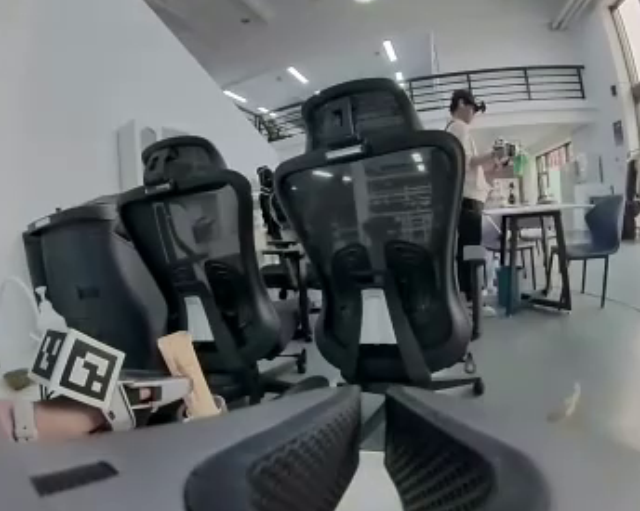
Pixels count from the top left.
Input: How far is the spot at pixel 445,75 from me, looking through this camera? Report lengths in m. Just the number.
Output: 4.66
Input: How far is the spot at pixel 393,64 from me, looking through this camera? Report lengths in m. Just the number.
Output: 5.00
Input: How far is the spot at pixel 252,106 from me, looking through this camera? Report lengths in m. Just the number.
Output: 6.24
